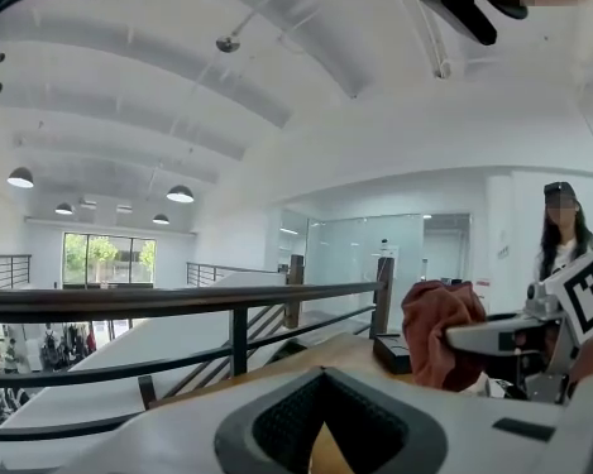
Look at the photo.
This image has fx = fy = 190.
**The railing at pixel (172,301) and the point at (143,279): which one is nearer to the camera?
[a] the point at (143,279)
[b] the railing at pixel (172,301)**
b

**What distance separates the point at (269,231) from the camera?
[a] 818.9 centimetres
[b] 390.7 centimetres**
b

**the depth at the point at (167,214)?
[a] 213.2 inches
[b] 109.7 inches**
a

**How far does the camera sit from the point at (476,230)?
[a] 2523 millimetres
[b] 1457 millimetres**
a

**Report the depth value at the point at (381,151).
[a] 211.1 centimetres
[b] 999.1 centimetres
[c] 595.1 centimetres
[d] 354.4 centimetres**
a

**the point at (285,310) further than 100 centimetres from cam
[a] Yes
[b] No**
a

